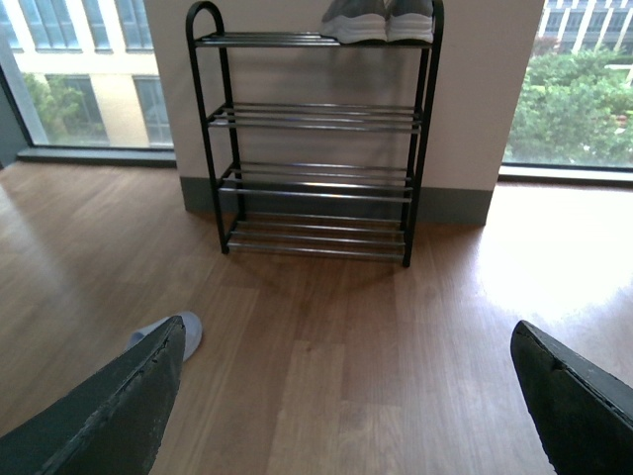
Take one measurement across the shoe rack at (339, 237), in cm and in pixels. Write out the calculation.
True span ≈ 51.1 cm
Edges: (202, 134), (429, 133)
Apparent span = √((429 − 202)² + (134 − 133)²) = 227 px
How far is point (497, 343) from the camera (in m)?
0.770
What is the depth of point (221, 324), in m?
0.813
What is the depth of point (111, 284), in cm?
91.9
